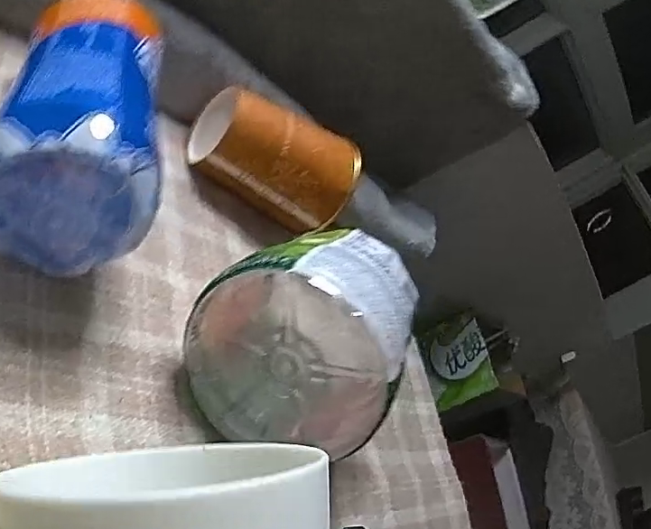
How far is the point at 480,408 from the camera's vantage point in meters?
0.81

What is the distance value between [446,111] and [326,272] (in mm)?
316

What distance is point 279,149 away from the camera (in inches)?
12.15

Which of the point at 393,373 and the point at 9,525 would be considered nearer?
the point at 9,525

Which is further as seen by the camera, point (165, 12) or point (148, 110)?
point (165, 12)

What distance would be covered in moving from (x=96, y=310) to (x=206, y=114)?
16.7cm

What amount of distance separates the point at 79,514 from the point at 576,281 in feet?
2.72

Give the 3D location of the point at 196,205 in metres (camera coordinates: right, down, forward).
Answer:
(-0.069, -0.033, 0.299)

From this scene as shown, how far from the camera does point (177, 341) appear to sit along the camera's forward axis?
22.9 cm

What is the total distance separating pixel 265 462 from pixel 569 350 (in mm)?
1013

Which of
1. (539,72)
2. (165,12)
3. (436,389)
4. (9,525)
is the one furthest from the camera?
(539,72)

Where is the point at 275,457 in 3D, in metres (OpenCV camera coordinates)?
(-0.011, 0.047, 0.131)

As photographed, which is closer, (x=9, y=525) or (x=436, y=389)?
(x=9, y=525)

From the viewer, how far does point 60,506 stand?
73mm

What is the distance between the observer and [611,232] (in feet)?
6.92

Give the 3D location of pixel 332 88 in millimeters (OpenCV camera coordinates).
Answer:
(12, -134, 412)

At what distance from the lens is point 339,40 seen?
37.8 cm

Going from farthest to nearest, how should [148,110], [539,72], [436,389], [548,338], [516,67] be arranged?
[539,72]
[548,338]
[436,389]
[516,67]
[148,110]

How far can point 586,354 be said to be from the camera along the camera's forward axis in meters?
1.05

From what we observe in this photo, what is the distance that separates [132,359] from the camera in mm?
202

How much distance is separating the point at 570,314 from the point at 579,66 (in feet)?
3.15

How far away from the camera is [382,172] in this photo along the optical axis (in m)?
0.51

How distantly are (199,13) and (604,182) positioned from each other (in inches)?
74.55
